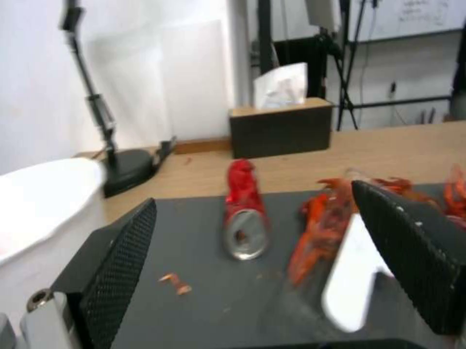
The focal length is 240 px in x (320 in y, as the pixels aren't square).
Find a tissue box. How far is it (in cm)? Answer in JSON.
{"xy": [295, 129], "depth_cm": 52.2}
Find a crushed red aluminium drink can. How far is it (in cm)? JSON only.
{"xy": [246, 223], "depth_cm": 29.6}
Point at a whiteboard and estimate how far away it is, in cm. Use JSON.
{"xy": [400, 18], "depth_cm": 205.5}
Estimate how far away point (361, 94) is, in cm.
246.8
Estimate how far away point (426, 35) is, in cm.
209.1
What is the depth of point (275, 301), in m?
0.253
